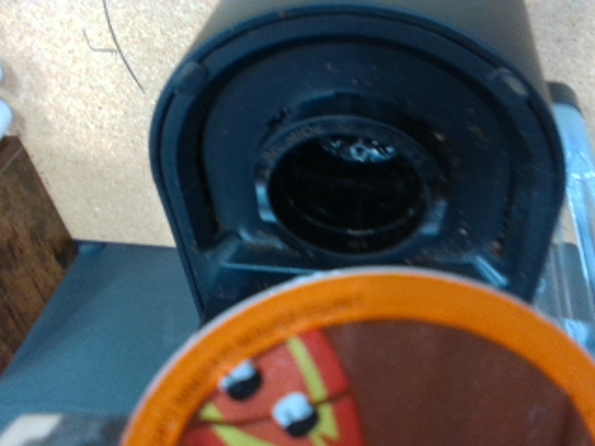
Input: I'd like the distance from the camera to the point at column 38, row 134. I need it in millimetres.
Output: Estimated at 547 millimetres.
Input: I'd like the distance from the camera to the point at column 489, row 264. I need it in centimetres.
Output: The depth is 18.3 centimetres.
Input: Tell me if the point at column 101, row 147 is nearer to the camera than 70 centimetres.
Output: Yes
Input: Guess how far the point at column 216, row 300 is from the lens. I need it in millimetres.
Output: Maybe 213 millimetres.
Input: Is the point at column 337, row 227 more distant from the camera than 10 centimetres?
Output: Yes
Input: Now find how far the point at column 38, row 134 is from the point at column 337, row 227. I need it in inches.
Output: Straight line: 17.7 inches.
